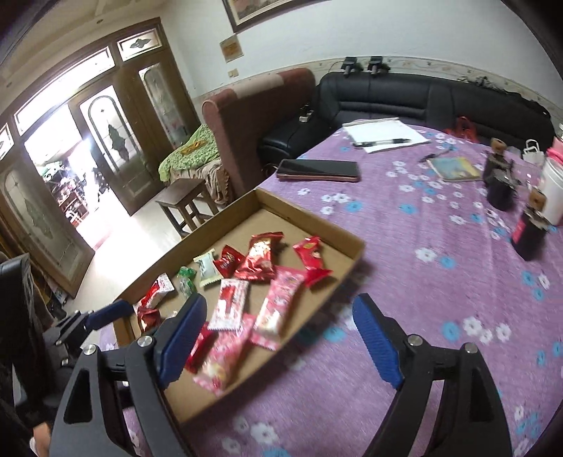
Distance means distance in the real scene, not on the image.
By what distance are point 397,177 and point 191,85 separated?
3.326 metres

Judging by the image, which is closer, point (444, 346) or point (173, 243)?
point (444, 346)

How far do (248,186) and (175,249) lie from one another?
1.229m

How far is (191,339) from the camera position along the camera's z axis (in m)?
0.088

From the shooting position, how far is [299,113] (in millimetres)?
1445

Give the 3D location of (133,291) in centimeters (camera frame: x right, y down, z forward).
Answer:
(-21.9, 8.2, 26.0)

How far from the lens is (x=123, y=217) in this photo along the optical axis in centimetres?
252.7

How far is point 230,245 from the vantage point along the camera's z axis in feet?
1.048

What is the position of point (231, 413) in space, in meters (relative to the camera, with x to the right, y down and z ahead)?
(-0.048, 0.176, 0.158)

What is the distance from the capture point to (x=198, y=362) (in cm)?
19.8

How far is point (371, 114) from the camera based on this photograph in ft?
3.810

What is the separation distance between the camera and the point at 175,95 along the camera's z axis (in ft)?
7.856

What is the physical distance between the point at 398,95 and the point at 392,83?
0.094 metres

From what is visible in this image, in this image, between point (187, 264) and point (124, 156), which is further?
point (124, 156)

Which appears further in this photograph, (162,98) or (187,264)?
(162,98)

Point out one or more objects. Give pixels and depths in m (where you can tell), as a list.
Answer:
- white cup [554,195]
- small booklet [454,169]: 0.317 m

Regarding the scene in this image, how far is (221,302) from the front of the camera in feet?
0.767

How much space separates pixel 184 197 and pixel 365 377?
127.6 cm
